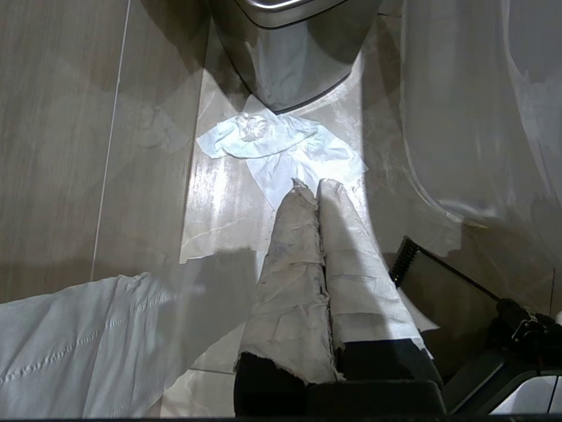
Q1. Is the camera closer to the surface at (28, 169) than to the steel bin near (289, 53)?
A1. yep

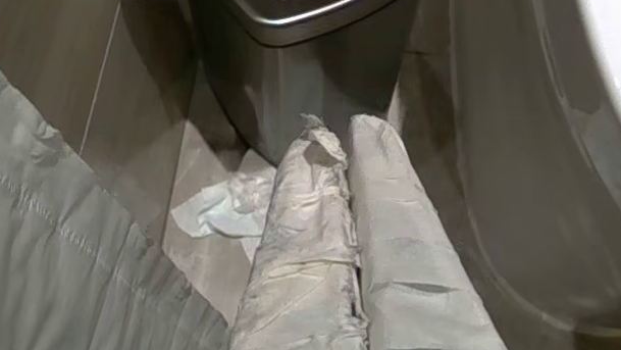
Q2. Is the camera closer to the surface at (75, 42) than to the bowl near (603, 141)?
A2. nope

